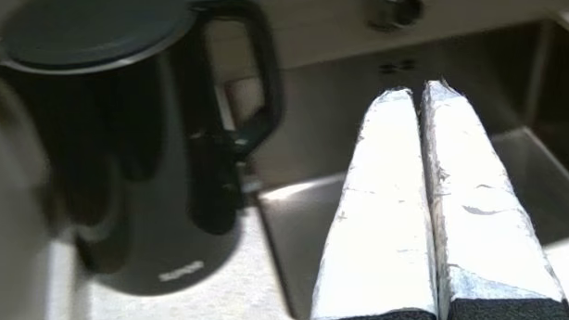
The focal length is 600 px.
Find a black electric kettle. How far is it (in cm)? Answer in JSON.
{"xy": [96, 54], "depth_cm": 37.3}
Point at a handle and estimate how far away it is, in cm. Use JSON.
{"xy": [220, 3], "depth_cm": 43.6}
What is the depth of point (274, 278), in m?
0.52
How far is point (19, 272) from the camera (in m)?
0.40
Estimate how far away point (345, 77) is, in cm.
82.3
